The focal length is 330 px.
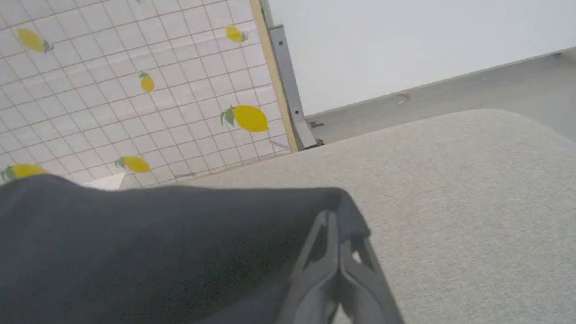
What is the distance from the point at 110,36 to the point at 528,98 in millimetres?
1247

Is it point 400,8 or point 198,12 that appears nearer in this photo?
point 198,12

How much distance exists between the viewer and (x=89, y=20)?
74.5cm

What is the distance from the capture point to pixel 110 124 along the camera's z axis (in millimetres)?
873

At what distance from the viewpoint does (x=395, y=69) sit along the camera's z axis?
3.493ft

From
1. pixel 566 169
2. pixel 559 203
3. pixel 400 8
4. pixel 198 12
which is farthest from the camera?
pixel 400 8

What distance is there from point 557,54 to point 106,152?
166.2cm

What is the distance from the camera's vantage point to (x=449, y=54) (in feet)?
3.469

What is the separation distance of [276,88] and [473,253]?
70.1 cm

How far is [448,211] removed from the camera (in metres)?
0.289

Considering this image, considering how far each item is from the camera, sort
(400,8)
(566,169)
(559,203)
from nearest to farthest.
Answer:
(559,203)
(566,169)
(400,8)

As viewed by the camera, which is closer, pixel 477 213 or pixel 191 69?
pixel 477 213

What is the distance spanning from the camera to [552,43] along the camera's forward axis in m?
1.074

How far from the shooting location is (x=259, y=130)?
93.2 cm

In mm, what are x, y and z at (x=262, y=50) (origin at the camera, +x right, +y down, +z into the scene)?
(-59, -265, 816)

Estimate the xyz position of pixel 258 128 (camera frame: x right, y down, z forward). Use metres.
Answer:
(-0.080, -0.090, 0.929)

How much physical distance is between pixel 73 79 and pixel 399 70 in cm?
90.5

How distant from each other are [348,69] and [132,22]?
601 millimetres

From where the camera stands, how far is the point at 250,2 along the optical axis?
760 mm

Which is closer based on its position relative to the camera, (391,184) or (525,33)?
(391,184)

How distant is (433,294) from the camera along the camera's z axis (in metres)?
0.224

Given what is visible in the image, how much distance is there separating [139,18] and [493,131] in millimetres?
730

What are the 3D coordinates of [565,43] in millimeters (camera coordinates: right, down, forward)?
(993, -431, 1079)
